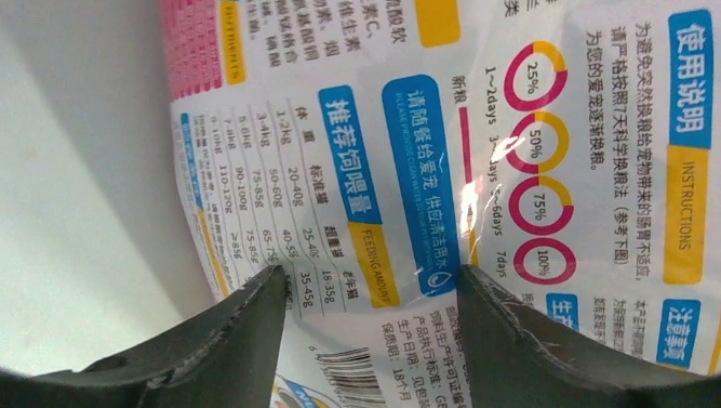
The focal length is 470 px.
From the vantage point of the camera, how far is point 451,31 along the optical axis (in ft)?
0.384

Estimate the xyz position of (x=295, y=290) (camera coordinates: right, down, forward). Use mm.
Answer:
(-21, 28, 152)

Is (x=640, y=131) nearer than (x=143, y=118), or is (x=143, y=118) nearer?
(x=640, y=131)

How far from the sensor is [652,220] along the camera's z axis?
0.119 m

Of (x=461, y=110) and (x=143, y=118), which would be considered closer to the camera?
(x=461, y=110)

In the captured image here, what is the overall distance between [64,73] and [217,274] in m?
0.094

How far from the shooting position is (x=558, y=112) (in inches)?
4.62

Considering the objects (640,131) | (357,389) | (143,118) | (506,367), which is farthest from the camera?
(143,118)

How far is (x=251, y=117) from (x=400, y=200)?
0.051 metres

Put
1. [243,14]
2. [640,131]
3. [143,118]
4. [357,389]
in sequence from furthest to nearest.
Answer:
[143,118] > [357,389] > [243,14] > [640,131]

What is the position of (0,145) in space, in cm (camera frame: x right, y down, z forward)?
(-12.2, -2.0, 16.1)

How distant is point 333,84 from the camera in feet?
0.419

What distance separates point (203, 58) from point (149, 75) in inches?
2.91

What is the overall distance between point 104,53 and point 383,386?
167mm

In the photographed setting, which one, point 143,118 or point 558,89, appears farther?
point 143,118

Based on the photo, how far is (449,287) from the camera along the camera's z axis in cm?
13.8

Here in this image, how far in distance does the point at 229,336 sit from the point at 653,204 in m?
0.108

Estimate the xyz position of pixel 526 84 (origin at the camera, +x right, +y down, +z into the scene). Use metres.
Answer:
(0.043, -0.030, 0.118)

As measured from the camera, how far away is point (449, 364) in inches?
5.73

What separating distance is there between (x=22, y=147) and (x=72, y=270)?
47 mm

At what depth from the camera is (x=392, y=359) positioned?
0.491ft

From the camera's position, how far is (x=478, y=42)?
0.117 m

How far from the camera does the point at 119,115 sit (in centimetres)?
19.4
